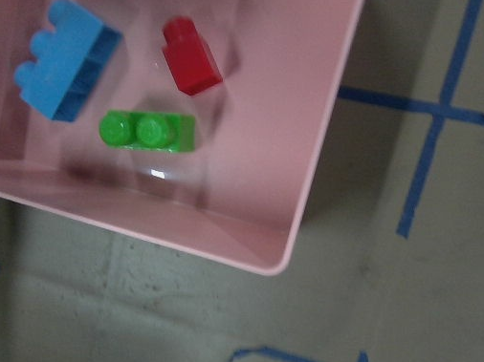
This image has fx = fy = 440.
Measured along its longest side, the blue block is about nine centimetres.
The distance between the camera and the blue block comes out to thirty-eight centimetres.
